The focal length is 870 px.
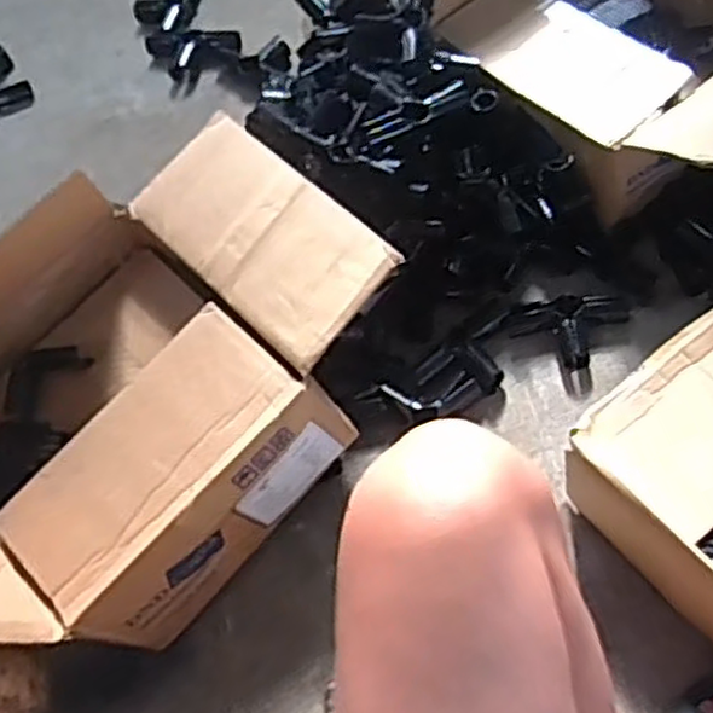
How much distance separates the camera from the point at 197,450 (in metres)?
0.792

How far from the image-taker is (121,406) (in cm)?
84.7

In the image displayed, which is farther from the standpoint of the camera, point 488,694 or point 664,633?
point 664,633

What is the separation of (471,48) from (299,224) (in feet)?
1.256

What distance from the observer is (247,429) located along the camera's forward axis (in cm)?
78.3

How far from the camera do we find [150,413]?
82.8 cm

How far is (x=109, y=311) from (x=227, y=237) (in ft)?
0.576

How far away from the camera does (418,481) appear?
0.436m

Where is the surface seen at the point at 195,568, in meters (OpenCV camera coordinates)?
(-0.134, 0.184, 0.811)

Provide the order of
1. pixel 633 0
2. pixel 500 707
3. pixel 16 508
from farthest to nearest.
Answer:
pixel 633 0, pixel 16 508, pixel 500 707

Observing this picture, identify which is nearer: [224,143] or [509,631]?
[509,631]

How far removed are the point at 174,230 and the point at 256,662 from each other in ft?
1.378

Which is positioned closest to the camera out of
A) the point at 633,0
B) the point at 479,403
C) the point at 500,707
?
the point at 500,707

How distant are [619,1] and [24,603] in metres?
0.924

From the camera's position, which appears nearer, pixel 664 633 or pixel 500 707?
pixel 500 707

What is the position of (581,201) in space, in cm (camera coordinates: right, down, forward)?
(26.3, -18.1, 97.6)

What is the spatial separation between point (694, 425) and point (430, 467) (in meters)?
0.387

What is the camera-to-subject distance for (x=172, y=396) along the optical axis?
2.708 ft

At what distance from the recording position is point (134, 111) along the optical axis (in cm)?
126.5

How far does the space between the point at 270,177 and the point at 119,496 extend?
320 millimetres

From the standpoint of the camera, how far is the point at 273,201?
2.785 ft

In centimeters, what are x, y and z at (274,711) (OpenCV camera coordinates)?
(-6.6, 31.3, 81.6)

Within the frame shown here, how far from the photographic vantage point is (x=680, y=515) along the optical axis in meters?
0.675
